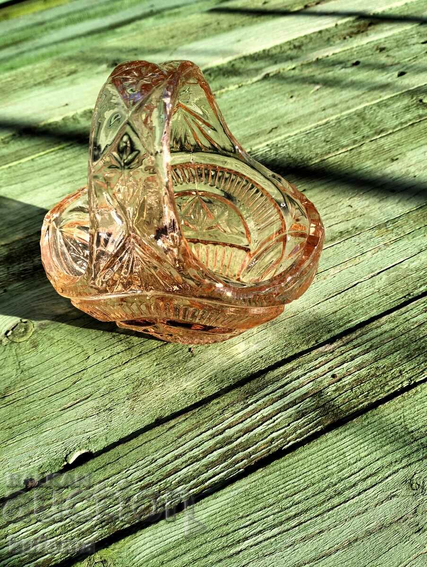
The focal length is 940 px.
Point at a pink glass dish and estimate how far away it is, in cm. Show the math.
Pixel: (177, 217)
Opposite edges: (99, 94), (249, 328)
Size in pixels = √((249 - 99)² + (328 - 94)²) = 278 px
Physical size ≈ 12.0 cm
Distance = focal length · physical size / size in pixels = 940 · 12.0 / 278 = 40.6 cm
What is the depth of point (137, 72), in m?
0.39
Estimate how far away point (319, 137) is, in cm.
55.7
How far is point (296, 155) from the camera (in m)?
0.55
